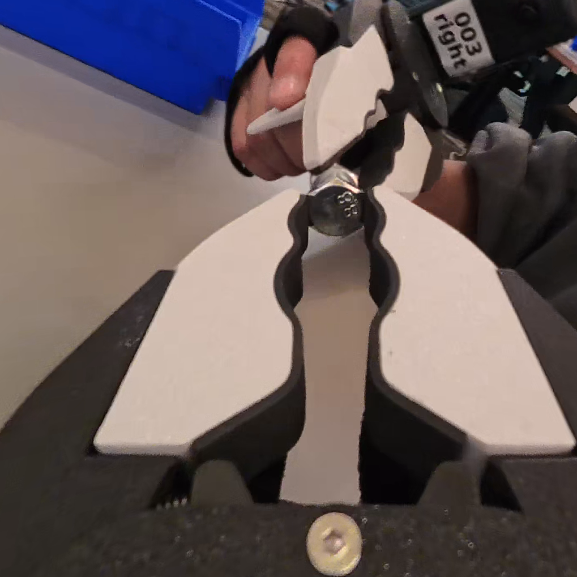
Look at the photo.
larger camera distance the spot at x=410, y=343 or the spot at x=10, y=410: The spot at x=10, y=410.
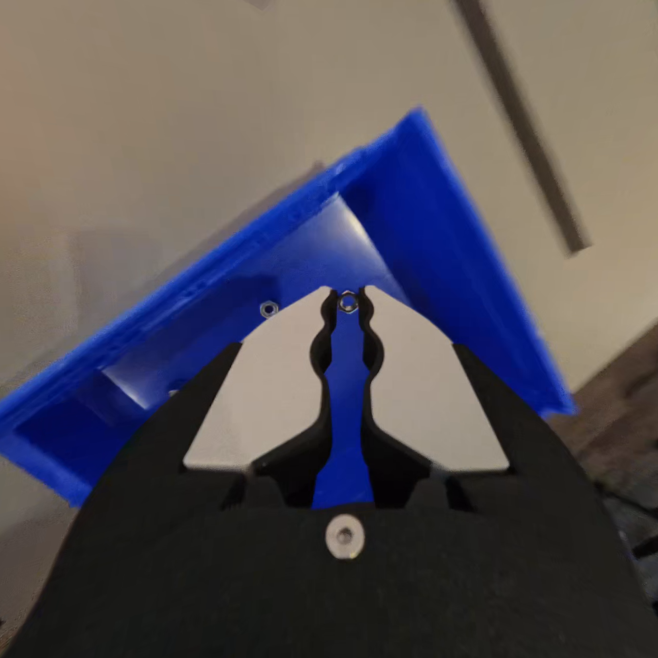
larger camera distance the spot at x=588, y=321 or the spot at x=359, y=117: The spot at x=588, y=321.
